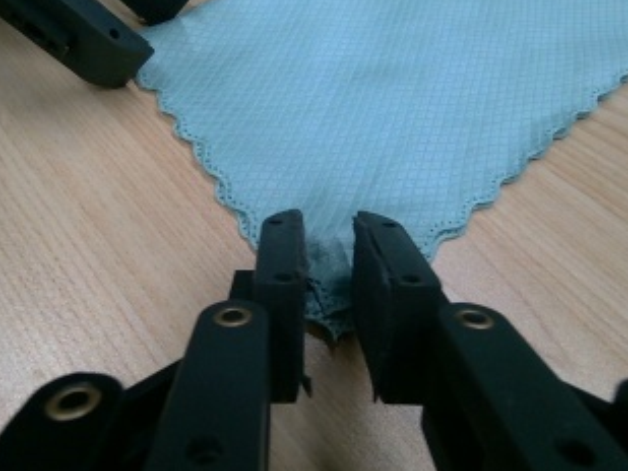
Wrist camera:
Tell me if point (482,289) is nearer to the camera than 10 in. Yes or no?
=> Yes.
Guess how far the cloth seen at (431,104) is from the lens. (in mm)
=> 148 mm.
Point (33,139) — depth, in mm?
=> 129 mm.
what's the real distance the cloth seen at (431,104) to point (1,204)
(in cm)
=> 13.4 cm.
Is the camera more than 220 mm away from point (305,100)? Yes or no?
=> No.
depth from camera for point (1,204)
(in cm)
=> 11.7 cm.
